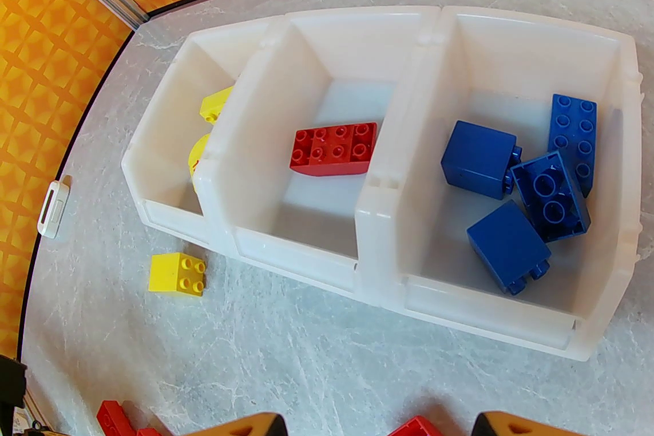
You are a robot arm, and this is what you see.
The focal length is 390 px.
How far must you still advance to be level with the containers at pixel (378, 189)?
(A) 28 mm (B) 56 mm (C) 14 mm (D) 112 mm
(D)

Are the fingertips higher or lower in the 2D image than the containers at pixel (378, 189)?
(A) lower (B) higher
(A)

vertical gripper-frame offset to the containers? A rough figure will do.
up by 18 mm

